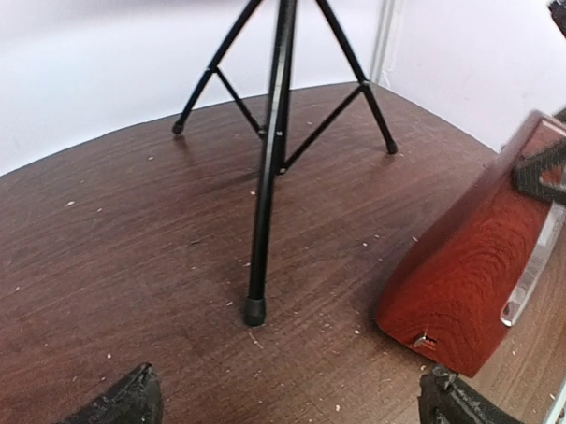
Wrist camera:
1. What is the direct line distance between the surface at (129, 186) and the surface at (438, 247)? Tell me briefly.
I'd say 14.8 in.
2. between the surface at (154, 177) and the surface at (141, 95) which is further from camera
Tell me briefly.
That would be the surface at (141, 95).
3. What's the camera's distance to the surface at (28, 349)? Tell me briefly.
8.3 in or so.
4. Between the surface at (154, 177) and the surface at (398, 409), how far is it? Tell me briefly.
15.6 in
